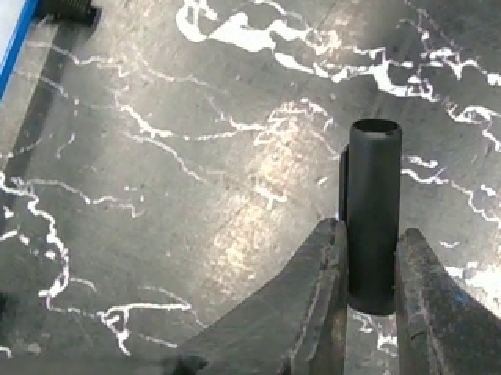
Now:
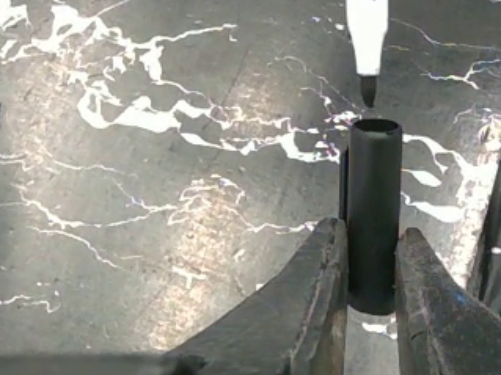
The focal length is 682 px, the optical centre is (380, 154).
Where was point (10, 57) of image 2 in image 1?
out of view
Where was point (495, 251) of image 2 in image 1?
out of view
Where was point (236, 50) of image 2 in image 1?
out of view
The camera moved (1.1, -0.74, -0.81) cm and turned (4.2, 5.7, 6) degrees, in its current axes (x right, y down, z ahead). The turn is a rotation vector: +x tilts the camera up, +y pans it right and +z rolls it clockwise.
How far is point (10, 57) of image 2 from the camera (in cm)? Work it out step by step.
In image 1: out of view, so can't triangulate
Estimated depth: about 34.6 cm
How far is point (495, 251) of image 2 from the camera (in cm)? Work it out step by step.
In image 1: out of view, so can't triangulate
Estimated depth: about 34.8 cm
